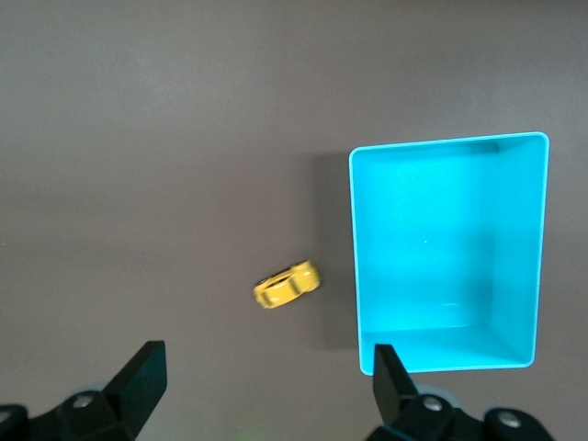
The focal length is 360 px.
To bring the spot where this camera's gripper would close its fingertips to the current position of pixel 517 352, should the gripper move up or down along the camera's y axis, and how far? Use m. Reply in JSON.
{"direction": "down", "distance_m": 0.120}

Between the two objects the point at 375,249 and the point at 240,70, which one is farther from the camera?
the point at 375,249

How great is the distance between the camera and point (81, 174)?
0.565 metres

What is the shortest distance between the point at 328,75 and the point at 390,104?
0.330 feet

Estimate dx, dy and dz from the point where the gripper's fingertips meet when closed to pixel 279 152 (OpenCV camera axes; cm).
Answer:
(-1.4, -16.6, 38.0)

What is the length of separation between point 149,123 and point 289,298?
1.138ft

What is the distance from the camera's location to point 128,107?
0.539 meters

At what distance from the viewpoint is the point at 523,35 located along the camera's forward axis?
1.616 ft

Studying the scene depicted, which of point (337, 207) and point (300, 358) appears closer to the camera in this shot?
point (337, 207)

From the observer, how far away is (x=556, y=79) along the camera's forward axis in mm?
502

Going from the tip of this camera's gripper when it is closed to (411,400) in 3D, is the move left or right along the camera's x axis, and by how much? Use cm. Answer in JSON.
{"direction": "right", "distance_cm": 4.7}

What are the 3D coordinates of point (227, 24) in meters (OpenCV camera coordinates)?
(-0.099, -0.284, 0.507)

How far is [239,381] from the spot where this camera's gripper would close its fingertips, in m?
0.530

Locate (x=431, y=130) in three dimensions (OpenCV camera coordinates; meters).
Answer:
(0.200, -0.136, 0.525)

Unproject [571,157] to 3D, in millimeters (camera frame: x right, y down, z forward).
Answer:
(408, -96, 523)

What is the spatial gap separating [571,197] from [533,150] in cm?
17.6

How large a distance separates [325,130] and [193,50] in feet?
0.742

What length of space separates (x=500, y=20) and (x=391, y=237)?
340 mm

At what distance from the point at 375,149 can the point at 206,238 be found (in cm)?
30.4

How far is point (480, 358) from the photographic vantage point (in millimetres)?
491

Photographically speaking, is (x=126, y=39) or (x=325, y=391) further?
(x=325, y=391)

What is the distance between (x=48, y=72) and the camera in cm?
53.3

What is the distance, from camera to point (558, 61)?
49.7 centimetres

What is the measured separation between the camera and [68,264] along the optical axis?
0.599m

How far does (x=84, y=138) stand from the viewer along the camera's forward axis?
0.552m
